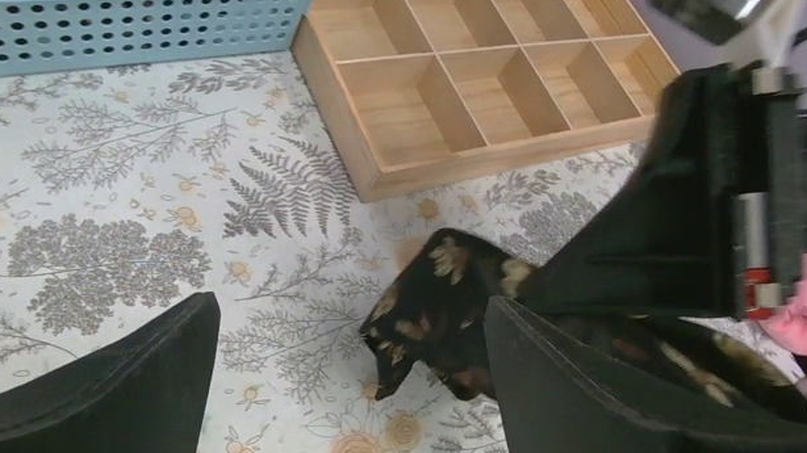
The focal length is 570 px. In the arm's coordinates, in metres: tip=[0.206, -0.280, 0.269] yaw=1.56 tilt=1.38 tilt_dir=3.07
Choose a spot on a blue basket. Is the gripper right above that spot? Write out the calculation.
Blue basket: at (13, 34)
Where the gripper would land: (226, 448)
Gap right in the picture ≈ -0.187 m
Gap up in the picture ≈ 0.261 m
Picture right, in the arm's axes = (cos(yaw), sin(yaw)) = (cos(1.56), sin(1.56)) = (0.011, 1.000)
Picture up, in the arm's axes = (-sin(yaw), cos(yaw)) = (-1.000, 0.011)
Move = gap right * picture right + gap up * picture up = -0.187 * (0.011, 1.000) + 0.261 * (-1.000, 0.011) = (-0.263, -0.184) m
Target = tip + move = (0.206, -0.280) + (-0.263, -0.184) = (-0.057, -0.464) m
Length of the move = sqrt((-0.263)^2 + (-0.184)^2) = 0.321 m
Lined up (within 0.02 m)? 0.321 >= 0.02, so no
